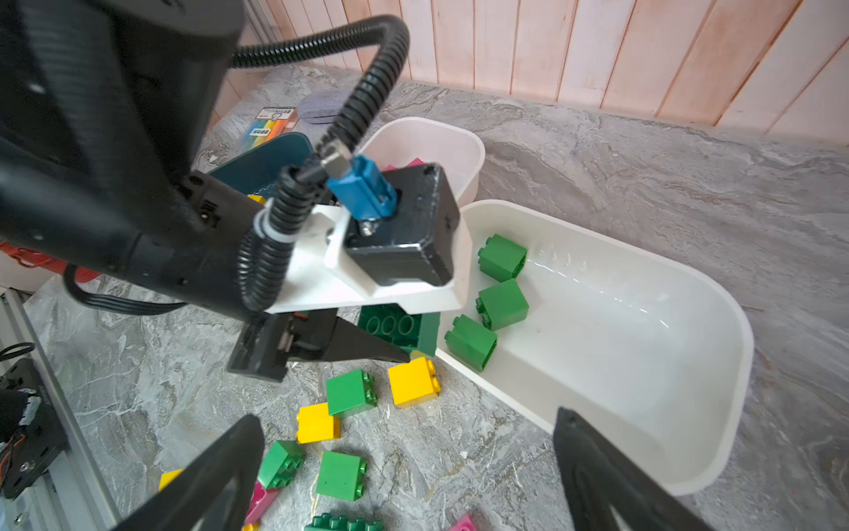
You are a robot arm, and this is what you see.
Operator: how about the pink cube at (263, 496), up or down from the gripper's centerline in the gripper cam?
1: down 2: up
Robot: 1
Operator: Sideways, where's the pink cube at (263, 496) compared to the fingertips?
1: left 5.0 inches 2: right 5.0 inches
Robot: 1
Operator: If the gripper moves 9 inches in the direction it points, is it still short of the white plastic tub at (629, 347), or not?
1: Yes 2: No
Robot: 2
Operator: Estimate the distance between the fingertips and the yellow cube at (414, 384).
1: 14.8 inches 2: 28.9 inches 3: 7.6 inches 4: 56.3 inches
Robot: 3
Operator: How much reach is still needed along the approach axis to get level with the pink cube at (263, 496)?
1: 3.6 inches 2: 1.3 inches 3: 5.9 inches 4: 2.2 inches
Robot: 1
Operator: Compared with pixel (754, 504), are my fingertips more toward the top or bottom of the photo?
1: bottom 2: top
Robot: 2
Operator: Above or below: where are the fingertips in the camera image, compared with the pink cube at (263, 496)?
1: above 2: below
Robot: 1
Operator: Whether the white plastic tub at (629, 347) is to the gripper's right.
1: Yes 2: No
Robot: 1
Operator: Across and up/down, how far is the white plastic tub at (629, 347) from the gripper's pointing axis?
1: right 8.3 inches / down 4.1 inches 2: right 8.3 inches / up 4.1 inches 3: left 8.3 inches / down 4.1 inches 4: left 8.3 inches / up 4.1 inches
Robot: 1
